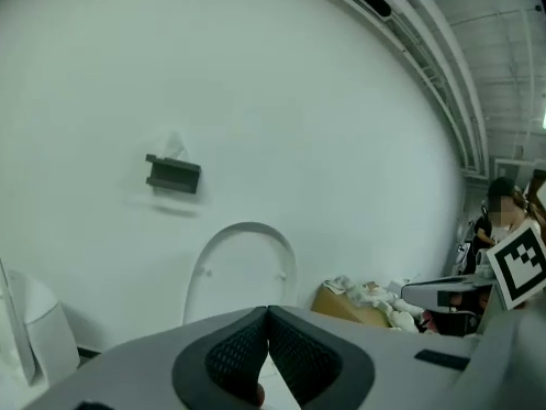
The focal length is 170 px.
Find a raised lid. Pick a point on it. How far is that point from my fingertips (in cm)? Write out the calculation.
Where the fingertips would meet: at (272, 304), depth ≈ 11.0 cm
Raised lid: at (238, 269), depth ≈ 50.1 cm
Ahead = object depth − fingertip depth = 50.1 − 11.0 = 39.1 cm
Right of the fingertips ≈ -7.6 cm
Down from the fingertips ≈ 7.6 cm
Distance = √(ahead² + right² + down²) = √(39.1² + (-7.6)² + 7.6²) = 40.6 cm
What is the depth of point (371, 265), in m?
1.005
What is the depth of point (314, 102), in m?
0.606
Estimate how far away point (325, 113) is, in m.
0.634
